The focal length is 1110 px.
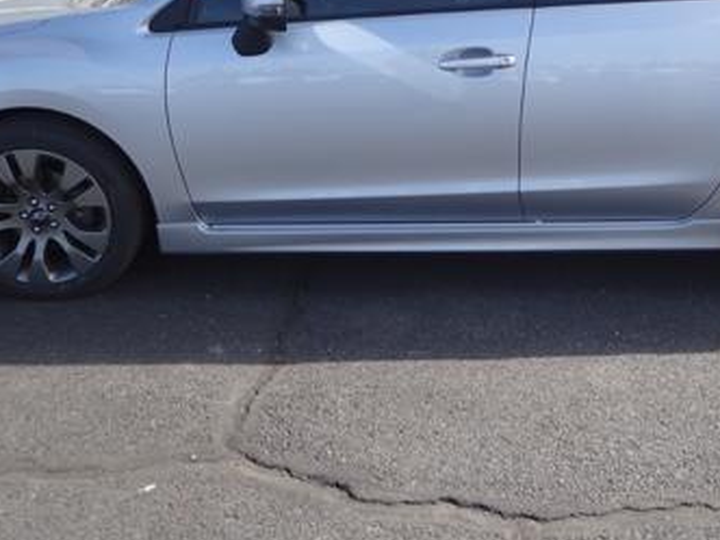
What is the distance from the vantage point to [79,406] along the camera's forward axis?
12.0 feet

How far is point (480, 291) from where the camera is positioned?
14.6 ft

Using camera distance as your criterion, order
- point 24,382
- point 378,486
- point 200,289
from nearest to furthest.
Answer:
point 378,486, point 24,382, point 200,289

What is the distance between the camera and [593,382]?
3.70 meters

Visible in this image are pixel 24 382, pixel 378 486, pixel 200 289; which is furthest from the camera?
pixel 200 289

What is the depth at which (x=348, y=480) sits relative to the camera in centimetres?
322

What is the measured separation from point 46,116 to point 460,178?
61.9 inches

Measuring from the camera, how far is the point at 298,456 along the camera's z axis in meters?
3.35

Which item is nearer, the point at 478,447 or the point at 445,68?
the point at 478,447

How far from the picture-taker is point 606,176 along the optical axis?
162 inches

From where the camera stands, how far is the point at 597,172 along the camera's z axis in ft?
13.5

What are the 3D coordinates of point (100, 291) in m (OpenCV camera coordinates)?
(-1.01, 0.08, 4.45)

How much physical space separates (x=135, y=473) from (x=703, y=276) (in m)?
2.48

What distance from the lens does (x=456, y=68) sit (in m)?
3.98

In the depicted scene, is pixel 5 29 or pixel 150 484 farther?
pixel 5 29

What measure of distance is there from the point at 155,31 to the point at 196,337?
114 centimetres

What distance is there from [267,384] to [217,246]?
29.7 inches

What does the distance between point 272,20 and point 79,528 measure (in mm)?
1847

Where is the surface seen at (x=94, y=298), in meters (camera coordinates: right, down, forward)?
(-1.03, 0.11, 4.44)

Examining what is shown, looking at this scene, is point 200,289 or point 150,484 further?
point 200,289

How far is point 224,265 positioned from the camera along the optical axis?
4.77 meters

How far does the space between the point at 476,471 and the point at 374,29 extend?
66.2 inches

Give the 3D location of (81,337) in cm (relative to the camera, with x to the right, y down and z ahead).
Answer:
(-101, 24, 414)
